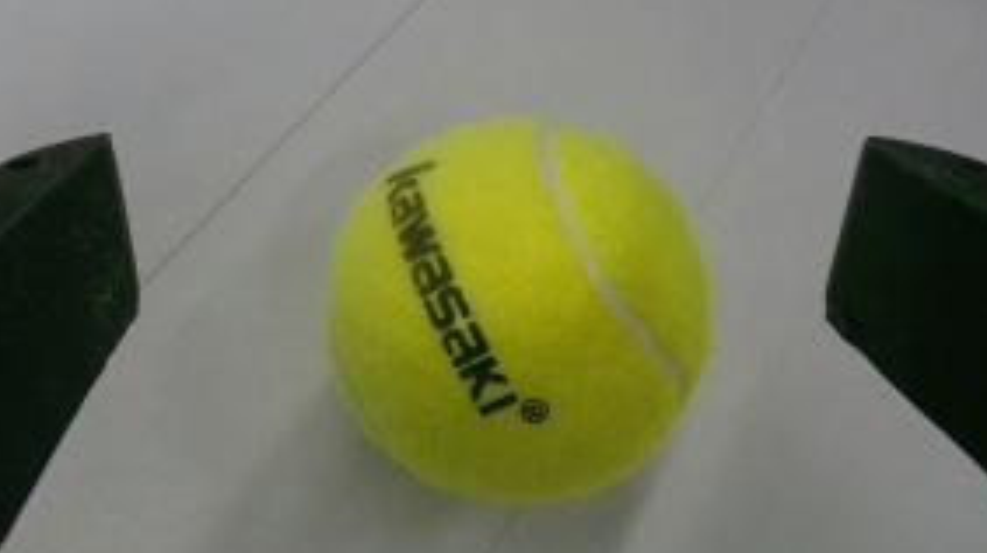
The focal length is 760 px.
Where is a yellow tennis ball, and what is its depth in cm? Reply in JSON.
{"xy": [519, 306], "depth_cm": 10.5}
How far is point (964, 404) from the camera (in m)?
0.074
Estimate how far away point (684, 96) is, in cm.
20.1
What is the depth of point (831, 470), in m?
0.162
